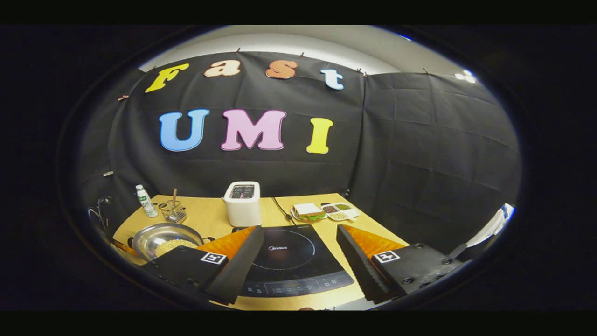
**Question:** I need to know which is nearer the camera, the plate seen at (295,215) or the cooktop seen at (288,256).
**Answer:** cooktop

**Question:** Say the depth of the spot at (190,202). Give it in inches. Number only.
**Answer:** 25.1

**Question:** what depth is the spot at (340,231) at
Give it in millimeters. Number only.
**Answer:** 129

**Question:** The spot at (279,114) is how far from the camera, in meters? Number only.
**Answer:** 0.765

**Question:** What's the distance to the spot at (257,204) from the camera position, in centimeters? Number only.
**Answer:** 45.3

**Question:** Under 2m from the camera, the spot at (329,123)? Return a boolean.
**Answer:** true

